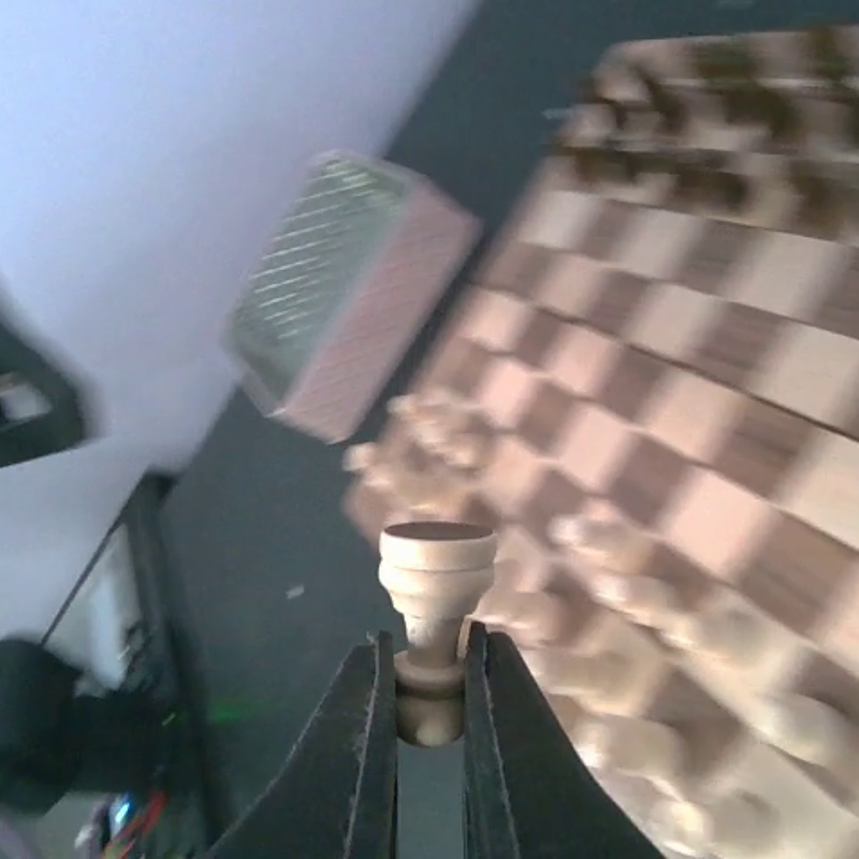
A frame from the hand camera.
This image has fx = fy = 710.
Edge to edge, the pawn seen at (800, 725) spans 1.6 centimetres.
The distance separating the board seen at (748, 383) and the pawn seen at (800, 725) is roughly 11.1 centimetres.
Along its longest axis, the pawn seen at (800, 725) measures 2.4 centimetres.
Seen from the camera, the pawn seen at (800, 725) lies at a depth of 18.0 centimetres.
